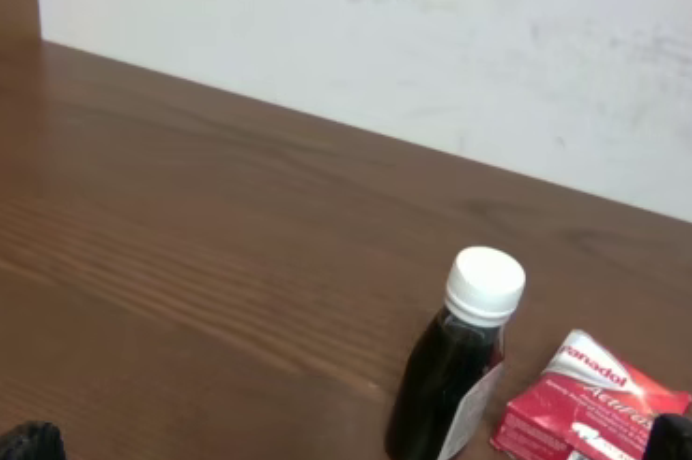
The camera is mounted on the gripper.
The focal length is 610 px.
> If you ran np.fliplr on the photo, which side would the white cap seen at (483, 288) appear on, left or right?
(a) left (b) right
a
> Which border of the image, left or right, is farther from the red box seen at (575, 427)?
(a) right (b) left
b
